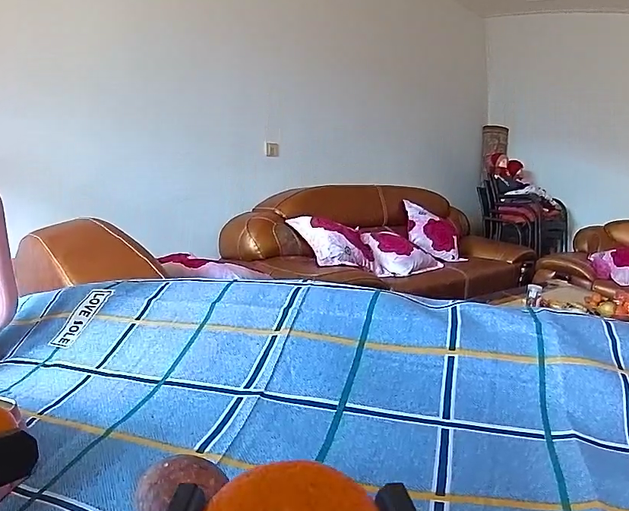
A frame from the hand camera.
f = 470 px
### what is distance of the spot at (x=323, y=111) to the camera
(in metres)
about 3.164 m

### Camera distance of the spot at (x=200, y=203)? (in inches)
about 105.2 in

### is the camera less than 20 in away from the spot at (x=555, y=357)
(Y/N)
Y

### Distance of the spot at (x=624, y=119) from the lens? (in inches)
about 131.9 in

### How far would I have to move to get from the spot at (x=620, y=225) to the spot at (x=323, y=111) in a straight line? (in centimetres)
about 244.4 cm

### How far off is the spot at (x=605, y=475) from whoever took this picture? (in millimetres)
about 237 mm

